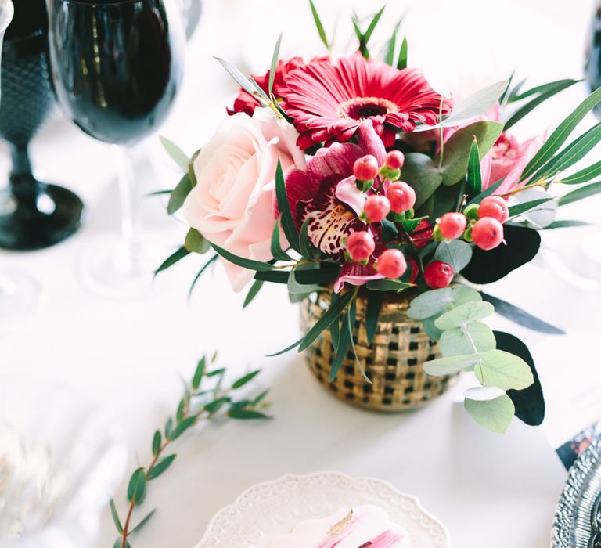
<question>Which of the leafy stem on table @ [184, 419] and the pink rose @ [242, 186] is the camera farther from?</question>
<answer>leafy stem on table</answer>
<question>Which of the red gerbera daisy @ [357, 99] and the point at [27, 112] is the camera farther from?</question>
<answer>point at [27, 112]</answer>
<question>Give me the range from the camera to the gold woven vase @ [378, 358]. Answer in inches.</question>
<answer>27.3</answer>
<question>The long narrow leaf @ [286, 209] — depth? Answer in inches.</question>
<answer>24.1</answer>
<question>Which of the point at [467, 358] and the point at [387, 380] is the camera farther from?</question>
<answer>point at [387, 380]</answer>
<question>What's the depth of the dark green leaf @ [529, 394] in this frame? Answer in inches.</question>
<answer>25.3</answer>
<question>Compute the depth of the point at [259, 260] in camera coordinates. Answer in inches.</question>
<answer>25.1</answer>
